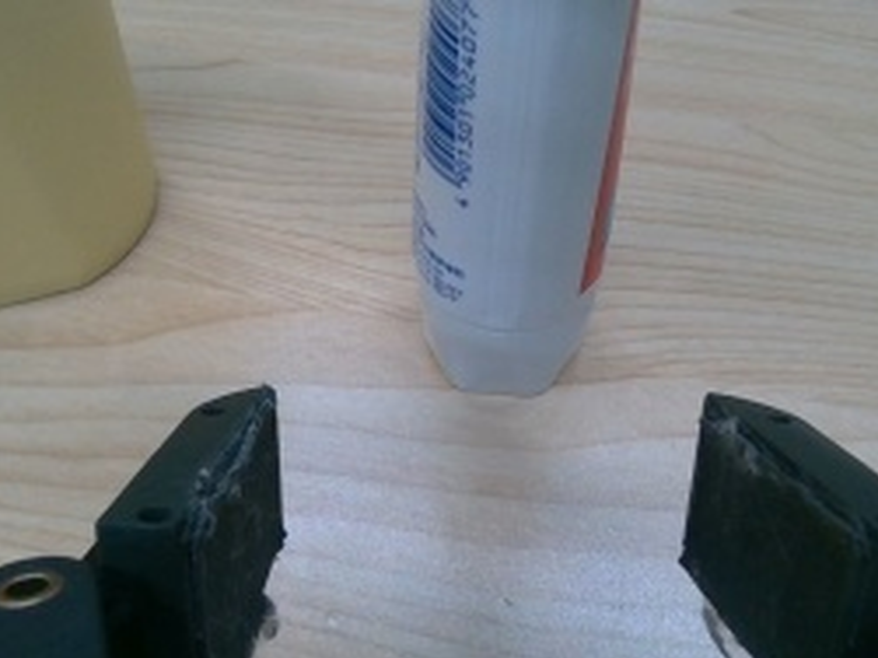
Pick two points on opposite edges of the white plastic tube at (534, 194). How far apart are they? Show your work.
Real span ≈ 3.2 cm
Edges: (418, 185), (610, 200)
Apparent span = √((610 - 418)² + (200 - 185)²) = 193 px
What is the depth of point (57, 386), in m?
0.175
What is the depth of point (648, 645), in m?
0.139
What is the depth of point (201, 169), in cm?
21.5
